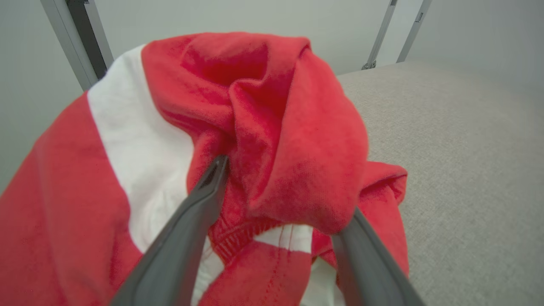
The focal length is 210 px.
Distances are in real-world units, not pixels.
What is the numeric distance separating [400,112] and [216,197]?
1.159ft

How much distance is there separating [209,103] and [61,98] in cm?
49.5

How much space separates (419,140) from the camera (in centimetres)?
28.2

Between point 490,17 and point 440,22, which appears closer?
point 490,17

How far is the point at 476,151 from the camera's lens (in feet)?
0.903

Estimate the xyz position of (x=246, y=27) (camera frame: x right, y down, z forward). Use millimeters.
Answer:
(-63, -324, 539)

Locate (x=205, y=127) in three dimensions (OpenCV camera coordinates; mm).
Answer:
(-31, -11, 100)

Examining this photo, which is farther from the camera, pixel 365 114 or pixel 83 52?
pixel 83 52

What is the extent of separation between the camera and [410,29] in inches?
33.36

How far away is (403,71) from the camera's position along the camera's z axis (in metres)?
0.501

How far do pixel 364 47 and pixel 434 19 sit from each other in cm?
26.8

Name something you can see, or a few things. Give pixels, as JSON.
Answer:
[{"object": "clothing", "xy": [272, 106]}]

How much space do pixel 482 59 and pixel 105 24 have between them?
1.087 metres

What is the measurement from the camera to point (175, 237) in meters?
0.064

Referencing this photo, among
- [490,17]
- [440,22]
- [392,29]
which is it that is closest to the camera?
[490,17]

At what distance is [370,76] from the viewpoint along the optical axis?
1.505 ft

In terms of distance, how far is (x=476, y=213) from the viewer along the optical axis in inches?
7.80

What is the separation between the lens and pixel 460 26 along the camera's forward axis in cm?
70.2
